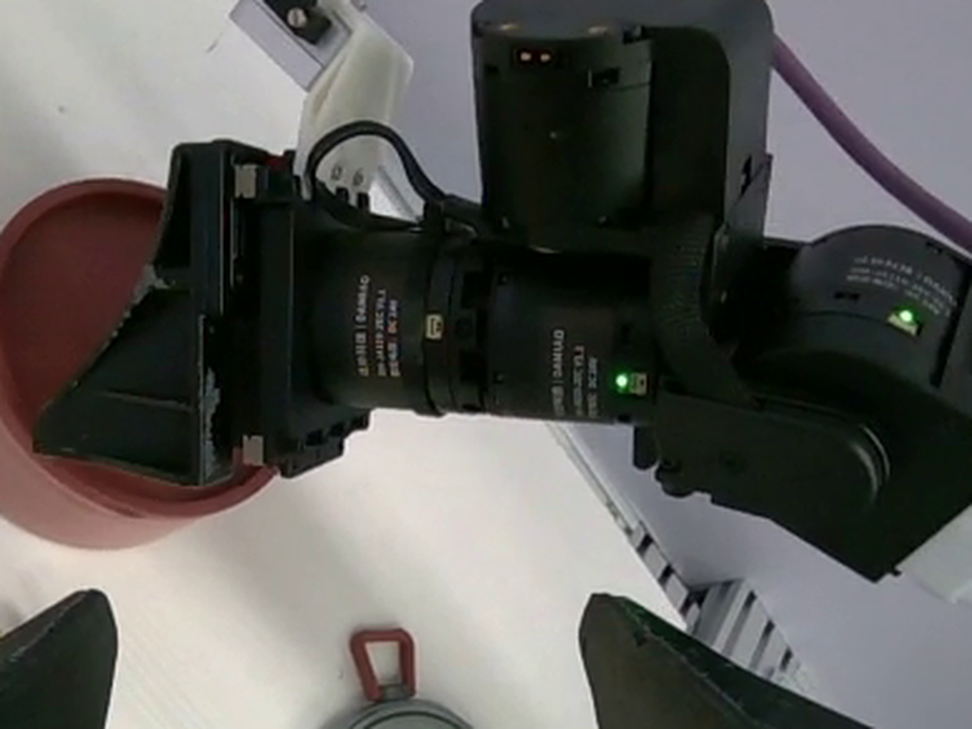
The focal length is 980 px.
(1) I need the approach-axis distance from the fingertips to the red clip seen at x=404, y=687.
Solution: 173 mm
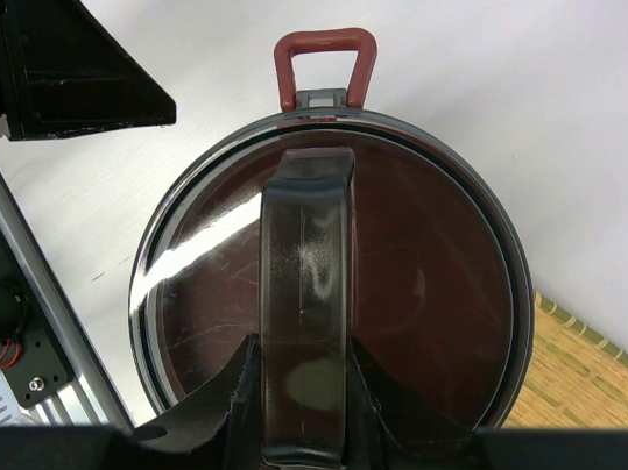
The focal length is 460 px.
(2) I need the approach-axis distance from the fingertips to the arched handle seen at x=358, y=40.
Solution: 96 mm
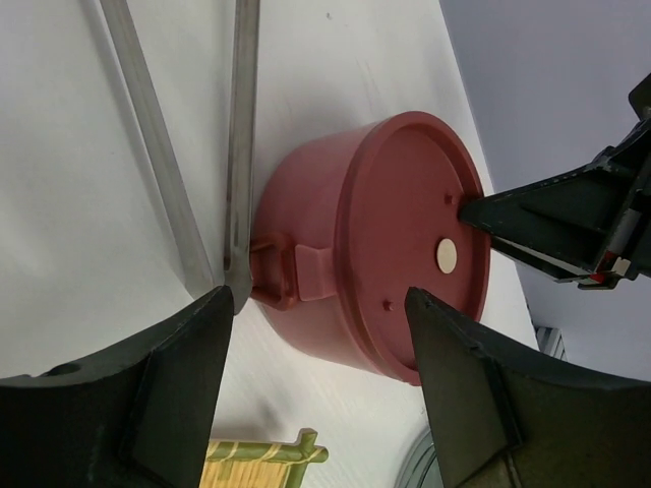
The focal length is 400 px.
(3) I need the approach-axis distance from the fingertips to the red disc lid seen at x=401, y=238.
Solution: 54 mm
